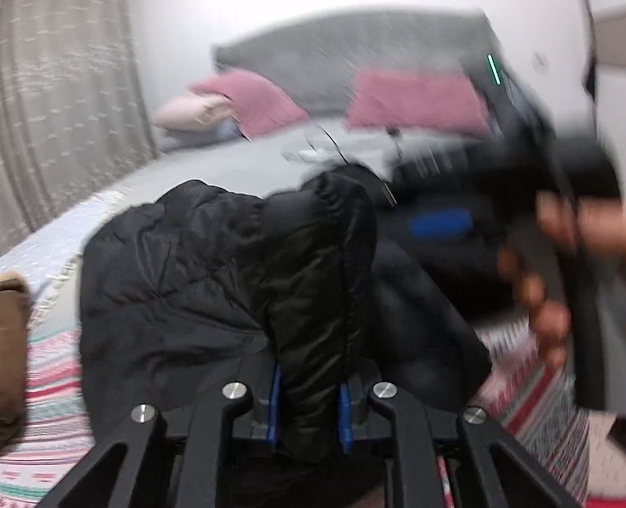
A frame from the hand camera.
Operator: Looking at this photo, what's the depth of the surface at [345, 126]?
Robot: 1333 mm
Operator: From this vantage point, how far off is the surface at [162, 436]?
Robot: 62 mm
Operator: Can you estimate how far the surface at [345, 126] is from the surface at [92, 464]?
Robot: 1465 mm
